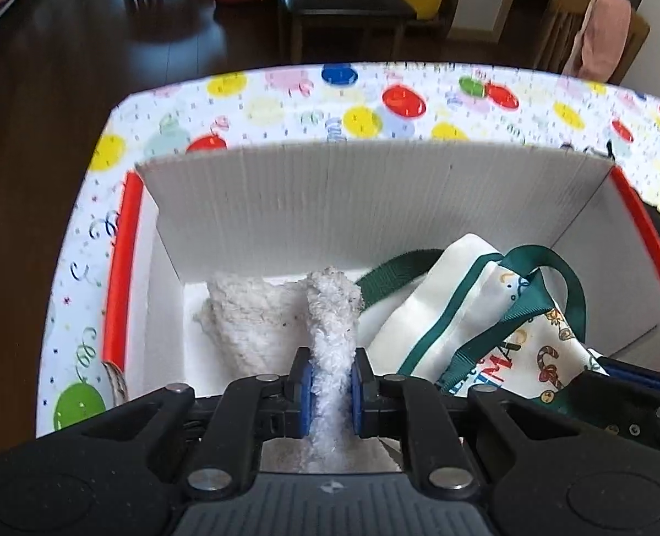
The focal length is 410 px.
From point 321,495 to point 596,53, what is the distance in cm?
122.1

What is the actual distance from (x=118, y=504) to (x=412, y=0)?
6.261 ft

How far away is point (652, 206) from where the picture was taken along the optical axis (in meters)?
0.322

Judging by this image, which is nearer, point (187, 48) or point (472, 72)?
point (472, 72)

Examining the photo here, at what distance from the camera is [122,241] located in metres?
0.150

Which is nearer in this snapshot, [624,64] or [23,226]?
[624,64]

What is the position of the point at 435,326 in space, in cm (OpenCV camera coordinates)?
(4.9, 2.7, 18.7)

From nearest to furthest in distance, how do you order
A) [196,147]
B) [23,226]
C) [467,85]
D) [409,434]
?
[409,434] < [196,147] < [467,85] < [23,226]

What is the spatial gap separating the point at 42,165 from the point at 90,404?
4.753ft

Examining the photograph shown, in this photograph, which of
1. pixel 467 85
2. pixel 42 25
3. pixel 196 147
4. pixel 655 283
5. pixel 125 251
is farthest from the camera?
pixel 42 25

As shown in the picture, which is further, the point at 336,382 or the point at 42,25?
the point at 42,25

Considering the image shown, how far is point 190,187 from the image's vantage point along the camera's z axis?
18.7 centimetres

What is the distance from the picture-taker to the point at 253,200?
20.4cm

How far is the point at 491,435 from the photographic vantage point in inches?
2.82

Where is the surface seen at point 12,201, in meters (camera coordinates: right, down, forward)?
(-1.124, -0.228, 1.129)

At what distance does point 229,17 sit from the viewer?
1.817 meters

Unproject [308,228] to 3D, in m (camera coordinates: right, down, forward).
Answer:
(-0.012, -0.022, 0.229)

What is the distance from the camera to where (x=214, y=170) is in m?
0.183

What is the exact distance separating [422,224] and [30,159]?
5.277 ft

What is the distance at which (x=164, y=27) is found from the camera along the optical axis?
1.760 metres

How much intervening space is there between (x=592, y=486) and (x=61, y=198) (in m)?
1.468

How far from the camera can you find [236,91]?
363 millimetres
